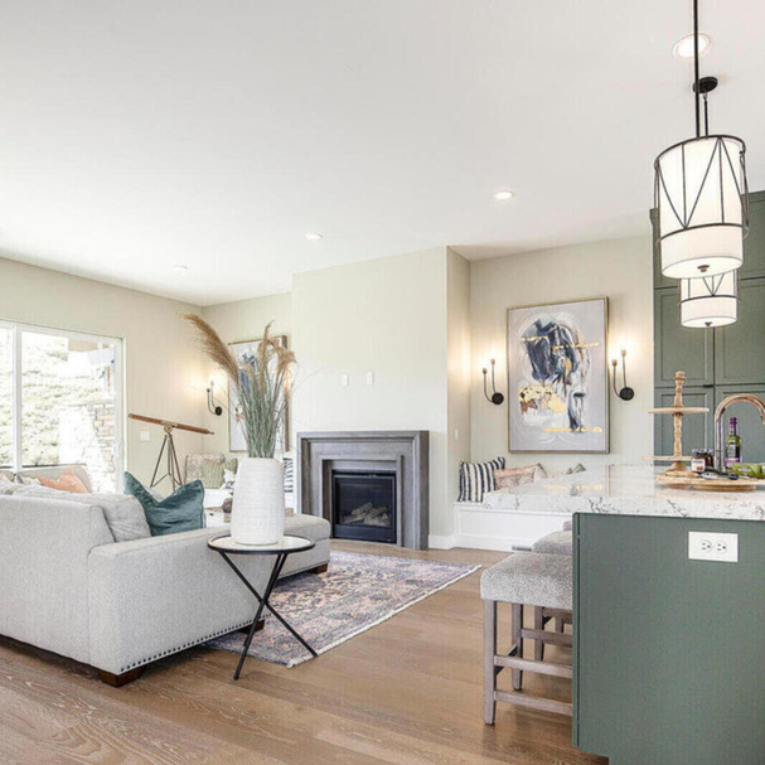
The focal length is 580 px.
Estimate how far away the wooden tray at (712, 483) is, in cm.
183.1
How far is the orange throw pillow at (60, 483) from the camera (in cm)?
449.2
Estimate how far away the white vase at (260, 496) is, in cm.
257.0
